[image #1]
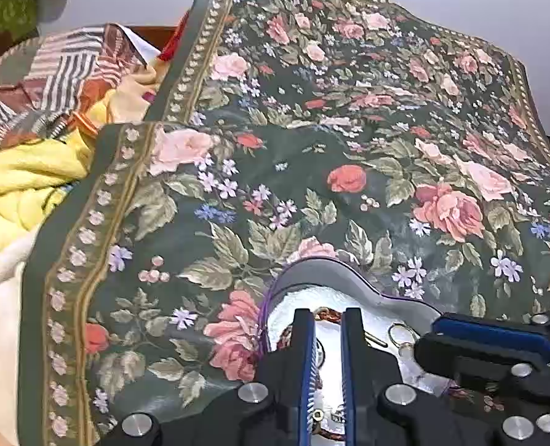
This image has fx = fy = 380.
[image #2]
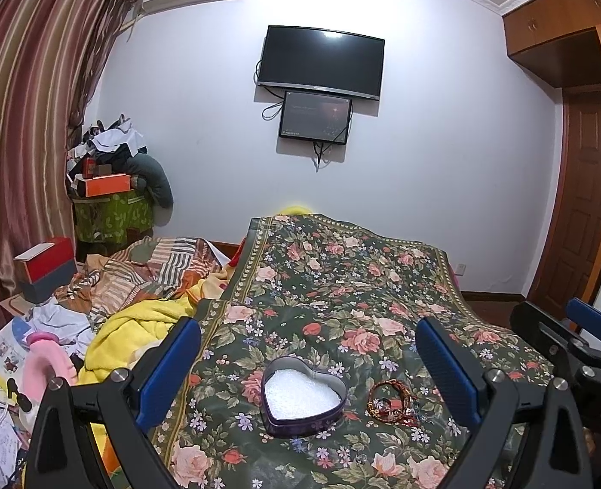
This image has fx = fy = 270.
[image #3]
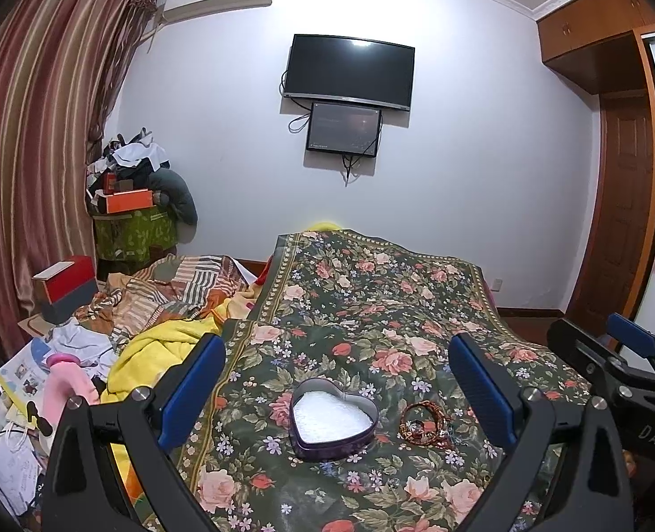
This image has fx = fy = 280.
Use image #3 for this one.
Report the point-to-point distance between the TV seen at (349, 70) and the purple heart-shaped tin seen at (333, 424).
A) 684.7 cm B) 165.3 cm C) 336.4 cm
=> B
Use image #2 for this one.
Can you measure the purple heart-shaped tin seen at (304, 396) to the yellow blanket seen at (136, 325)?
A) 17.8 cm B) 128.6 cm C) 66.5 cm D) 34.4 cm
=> D
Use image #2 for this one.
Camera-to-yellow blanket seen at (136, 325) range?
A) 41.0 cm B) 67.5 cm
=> A
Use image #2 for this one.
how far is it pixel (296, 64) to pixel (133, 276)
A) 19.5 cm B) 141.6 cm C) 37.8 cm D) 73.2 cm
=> B
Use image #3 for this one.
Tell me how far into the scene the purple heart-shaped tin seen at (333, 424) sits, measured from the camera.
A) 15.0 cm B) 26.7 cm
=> B
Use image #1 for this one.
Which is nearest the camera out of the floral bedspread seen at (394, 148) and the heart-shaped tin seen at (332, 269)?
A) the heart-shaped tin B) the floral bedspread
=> A
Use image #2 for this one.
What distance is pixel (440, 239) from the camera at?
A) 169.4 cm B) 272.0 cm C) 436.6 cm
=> A
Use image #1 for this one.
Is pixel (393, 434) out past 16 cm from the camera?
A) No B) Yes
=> A
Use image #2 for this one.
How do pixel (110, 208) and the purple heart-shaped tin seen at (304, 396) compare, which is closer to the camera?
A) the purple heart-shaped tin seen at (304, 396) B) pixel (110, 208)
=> A
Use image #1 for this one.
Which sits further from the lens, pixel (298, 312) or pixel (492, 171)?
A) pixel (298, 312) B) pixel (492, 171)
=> B
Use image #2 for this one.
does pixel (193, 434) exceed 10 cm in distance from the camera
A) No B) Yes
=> B
